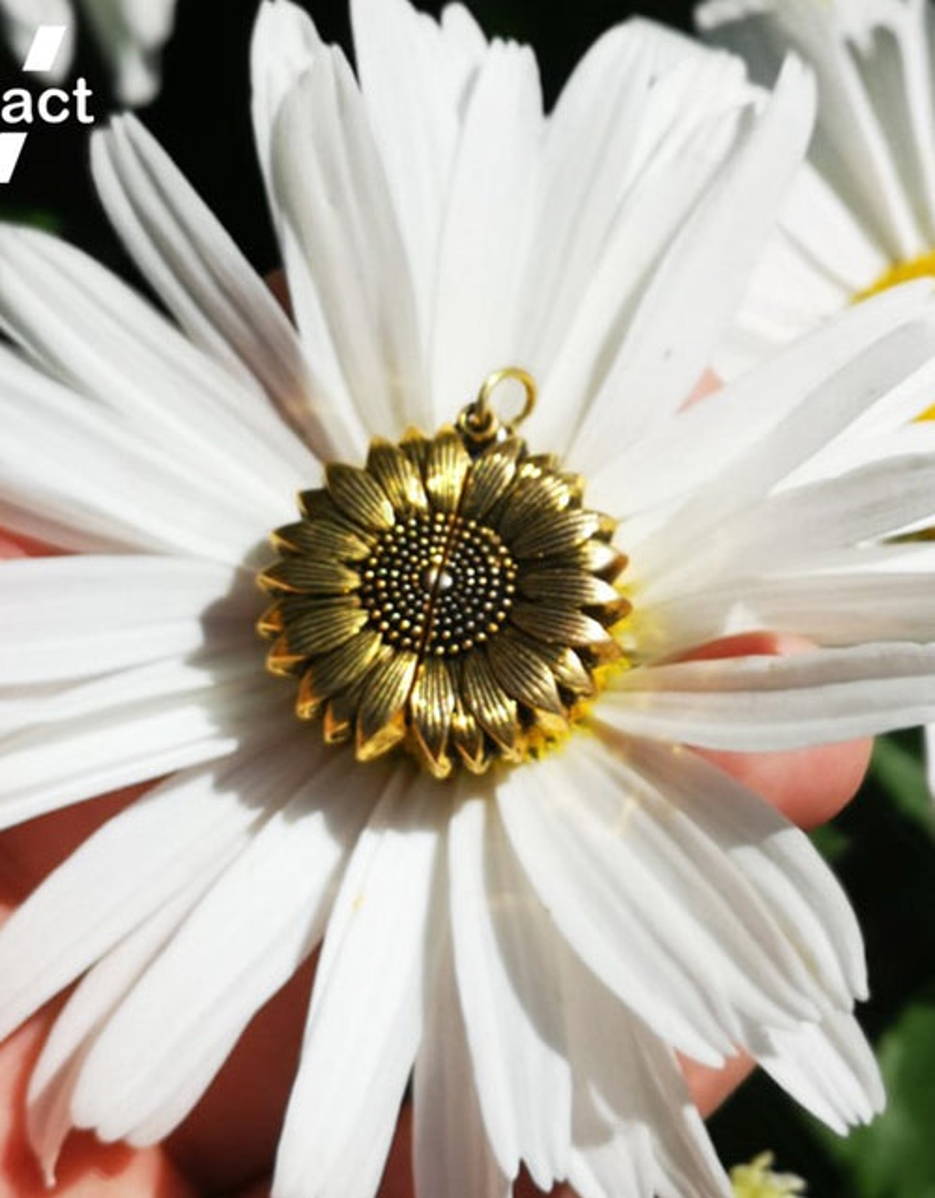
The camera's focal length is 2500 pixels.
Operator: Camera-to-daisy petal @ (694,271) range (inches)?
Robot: 6.6 in.
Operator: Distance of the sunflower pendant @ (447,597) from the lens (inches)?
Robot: 6.5 in.
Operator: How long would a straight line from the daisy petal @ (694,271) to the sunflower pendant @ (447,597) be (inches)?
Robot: 1.1 in.
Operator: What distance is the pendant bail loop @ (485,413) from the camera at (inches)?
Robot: 6.7 in.
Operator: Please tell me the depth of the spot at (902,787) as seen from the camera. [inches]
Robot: 8.3 in.
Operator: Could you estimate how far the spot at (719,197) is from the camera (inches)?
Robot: 6.6 in.
